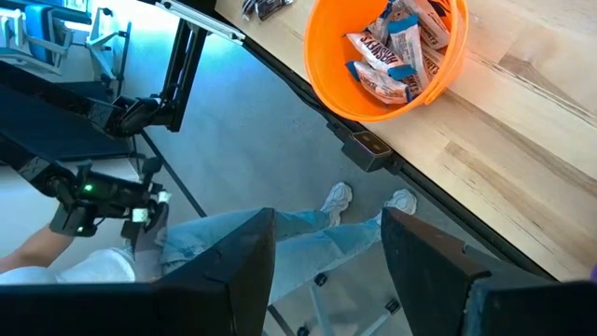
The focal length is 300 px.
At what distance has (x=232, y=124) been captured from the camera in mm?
1940

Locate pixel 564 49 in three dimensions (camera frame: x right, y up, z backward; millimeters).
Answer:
(239, 110, -276)

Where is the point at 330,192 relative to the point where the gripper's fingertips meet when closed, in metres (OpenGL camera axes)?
(0.116, -0.099, -1.354)

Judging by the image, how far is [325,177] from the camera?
152.9 centimetres

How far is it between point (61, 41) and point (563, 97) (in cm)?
349.1

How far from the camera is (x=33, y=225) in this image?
2.449 metres

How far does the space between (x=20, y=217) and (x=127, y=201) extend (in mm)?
2743

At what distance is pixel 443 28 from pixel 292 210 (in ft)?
4.806

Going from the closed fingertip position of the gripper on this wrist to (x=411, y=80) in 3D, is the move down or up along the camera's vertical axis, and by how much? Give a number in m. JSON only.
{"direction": "up", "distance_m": 0.110}

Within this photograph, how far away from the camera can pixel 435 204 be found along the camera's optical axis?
1.204 feet

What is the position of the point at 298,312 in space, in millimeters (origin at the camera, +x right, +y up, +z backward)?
(-38, -846, -1779)

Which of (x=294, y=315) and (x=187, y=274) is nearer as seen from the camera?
(x=187, y=274)

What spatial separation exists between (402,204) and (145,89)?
2453mm

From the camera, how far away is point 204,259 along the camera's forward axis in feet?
0.223

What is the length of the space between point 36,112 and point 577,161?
3.447m

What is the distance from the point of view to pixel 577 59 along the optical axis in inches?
10.70

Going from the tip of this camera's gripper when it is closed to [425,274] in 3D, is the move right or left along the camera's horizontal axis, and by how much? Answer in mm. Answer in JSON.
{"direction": "right", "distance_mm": 20}

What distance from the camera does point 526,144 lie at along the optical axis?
0.994 ft

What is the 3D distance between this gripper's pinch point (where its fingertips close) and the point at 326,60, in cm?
26.0

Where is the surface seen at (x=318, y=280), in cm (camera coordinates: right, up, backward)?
(7.4, -58.9, -159.2)

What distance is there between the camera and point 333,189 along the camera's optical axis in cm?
145.6

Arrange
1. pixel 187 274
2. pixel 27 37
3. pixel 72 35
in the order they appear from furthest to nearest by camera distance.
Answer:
pixel 72 35 > pixel 27 37 > pixel 187 274

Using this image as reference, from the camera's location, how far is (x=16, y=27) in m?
2.378

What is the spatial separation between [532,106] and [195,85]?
217.7 cm

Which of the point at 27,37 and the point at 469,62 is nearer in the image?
the point at 469,62

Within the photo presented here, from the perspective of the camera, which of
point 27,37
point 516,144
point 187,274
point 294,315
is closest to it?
point 187,274

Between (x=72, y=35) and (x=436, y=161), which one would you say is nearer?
(x=436, y=161)
